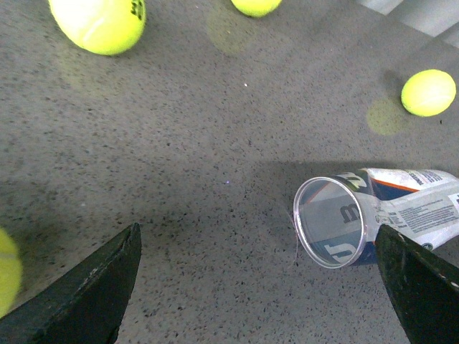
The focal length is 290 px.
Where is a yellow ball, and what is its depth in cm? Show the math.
Position in the image: (429, 91)
Opposite edges: (428, 69), (428, 116)
Size in pixels = 116 − 69 = 47 px
Actual size ≈ 6.7 cm
Depth = focal length × actual size / size in pixels = 290 × 6.7 / 47 = 41.3 cm
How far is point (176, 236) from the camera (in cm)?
21.8
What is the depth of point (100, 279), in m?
0.07
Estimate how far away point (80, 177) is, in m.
0.20
